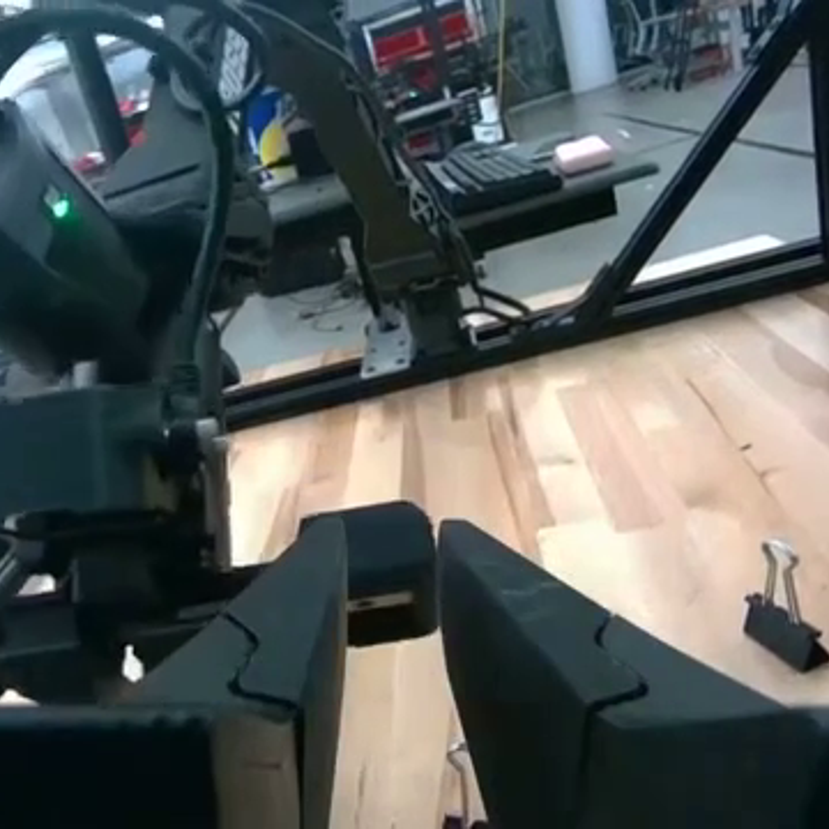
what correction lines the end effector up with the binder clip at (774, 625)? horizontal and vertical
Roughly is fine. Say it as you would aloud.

Nineteen centimetres to the right, fourteen centimetres down

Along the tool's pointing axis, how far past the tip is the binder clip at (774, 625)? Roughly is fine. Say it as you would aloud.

Eighteen centimetres

